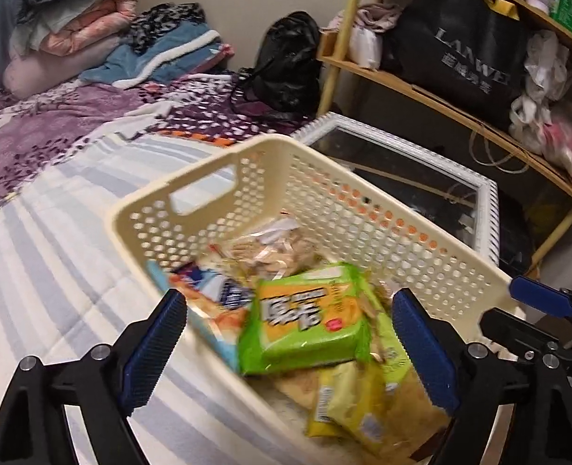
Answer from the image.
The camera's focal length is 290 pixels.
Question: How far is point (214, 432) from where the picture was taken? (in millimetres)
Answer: 174 mm

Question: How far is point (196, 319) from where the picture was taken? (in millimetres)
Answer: 145 mm

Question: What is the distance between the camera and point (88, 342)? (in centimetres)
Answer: 20.3 cm

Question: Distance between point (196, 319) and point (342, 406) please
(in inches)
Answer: 3.5 in

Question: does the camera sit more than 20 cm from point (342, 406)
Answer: no

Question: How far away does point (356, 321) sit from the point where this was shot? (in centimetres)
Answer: 14.2 cm

